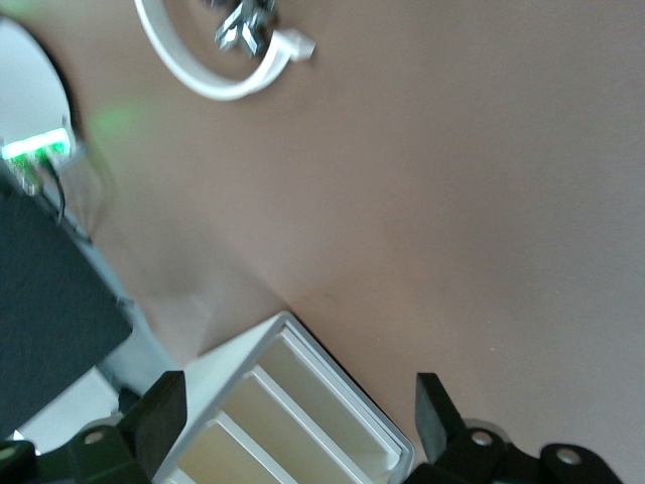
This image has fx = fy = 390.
Measure the sideways offset of the white curved clip @ column 289, row 45 from the jaws.
=> left: 0.018 metres
how far forward along the tool axis is the white curved clip @ column 289, row 45 relative to the finger tips
1) 0.098 metres
2) 0.237 metres
3) 0.370 metres
4) 0.152 metres
=> 4)
